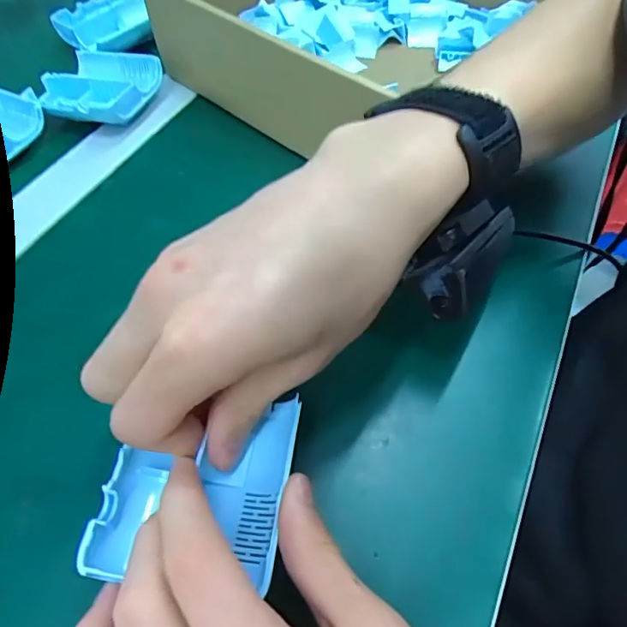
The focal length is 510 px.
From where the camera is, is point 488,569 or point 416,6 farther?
point 416,6

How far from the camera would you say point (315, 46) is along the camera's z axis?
1.309ft

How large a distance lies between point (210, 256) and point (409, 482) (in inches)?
5.38

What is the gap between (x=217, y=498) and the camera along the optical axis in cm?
20.7

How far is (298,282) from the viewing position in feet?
0.532

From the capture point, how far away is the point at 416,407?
24.6 cm

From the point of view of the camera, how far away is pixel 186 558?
15.2cm

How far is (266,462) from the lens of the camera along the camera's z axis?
0.700 ft

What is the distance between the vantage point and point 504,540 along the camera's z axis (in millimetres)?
213

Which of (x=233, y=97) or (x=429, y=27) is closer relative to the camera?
(x=233, y=97)

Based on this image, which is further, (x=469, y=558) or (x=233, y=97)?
(x=233, y=97)

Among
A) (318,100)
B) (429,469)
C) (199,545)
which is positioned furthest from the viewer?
(318,100)

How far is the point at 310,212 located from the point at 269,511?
0.391 ft

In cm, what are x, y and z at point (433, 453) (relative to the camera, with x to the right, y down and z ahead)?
(5.6, 6.5, 23.5)

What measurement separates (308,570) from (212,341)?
8.5 cm

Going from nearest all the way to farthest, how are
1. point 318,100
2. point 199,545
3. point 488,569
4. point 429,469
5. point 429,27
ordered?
point 199,545 < point 488,569 < point 429,469 < point 318,100 < point 429,27

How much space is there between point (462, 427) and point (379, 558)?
2.85 inches

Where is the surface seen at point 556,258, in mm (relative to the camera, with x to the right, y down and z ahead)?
(146, -33, 303)

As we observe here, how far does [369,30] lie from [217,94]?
0.471 ft

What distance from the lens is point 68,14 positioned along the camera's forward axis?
0.425 meters

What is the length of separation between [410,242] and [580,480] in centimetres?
15.5

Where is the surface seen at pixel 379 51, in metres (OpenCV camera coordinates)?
(0.054, -0.217, 0.420)

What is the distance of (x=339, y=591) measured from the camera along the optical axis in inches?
6.56
